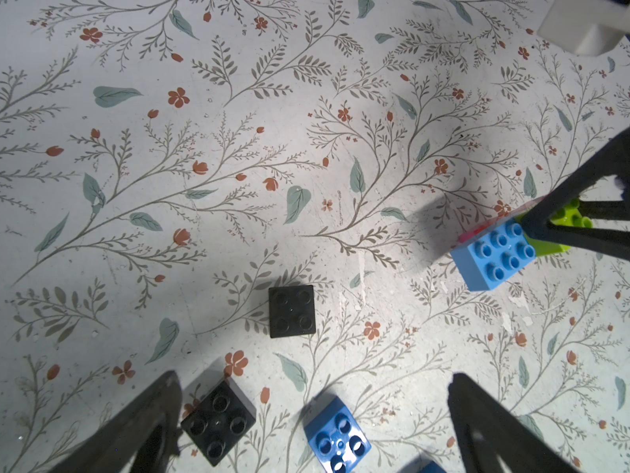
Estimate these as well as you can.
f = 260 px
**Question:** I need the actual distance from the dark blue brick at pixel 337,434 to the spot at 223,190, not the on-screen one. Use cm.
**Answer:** The real-world distance between the dark blue brick at pixel 337,434 and the spot at 223,190 is approximately 18.1 centimetres.

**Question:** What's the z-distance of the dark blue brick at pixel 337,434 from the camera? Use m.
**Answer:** The dark blue brick at pixel 337,434 sits 0.171 metres from the camera.

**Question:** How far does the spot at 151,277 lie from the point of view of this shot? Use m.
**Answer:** The camera sees the spot at 151,277 at a depth of 0.188 metres.

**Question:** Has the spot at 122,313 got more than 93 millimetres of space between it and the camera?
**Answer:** Yes

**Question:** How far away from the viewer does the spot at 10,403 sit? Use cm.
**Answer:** Measured from the camera, the spot at 10,403 is 15.9 centimetres away.

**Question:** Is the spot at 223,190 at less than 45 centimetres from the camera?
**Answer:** Yes

